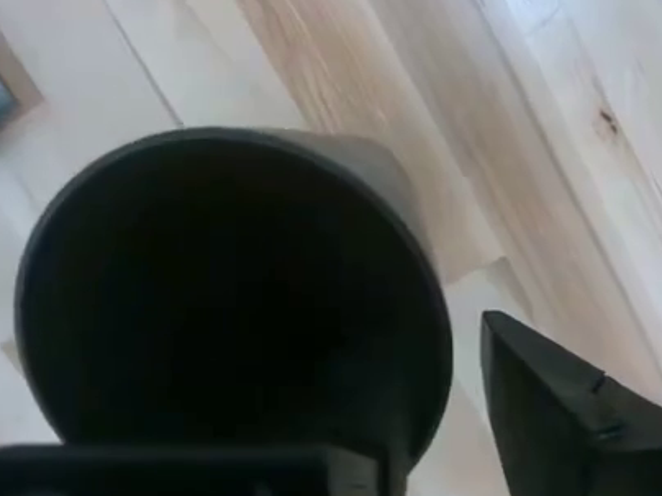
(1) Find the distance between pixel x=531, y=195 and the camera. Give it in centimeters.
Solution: 20.8 cm
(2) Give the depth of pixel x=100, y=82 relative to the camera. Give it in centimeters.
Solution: 22.5 cm
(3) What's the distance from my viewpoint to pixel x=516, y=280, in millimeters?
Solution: 218 mm
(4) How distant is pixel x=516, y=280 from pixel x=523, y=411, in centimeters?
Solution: 14.1 cm
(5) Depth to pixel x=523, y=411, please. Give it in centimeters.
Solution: 8.6 cm
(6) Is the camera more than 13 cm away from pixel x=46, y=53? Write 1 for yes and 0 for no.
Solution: 1
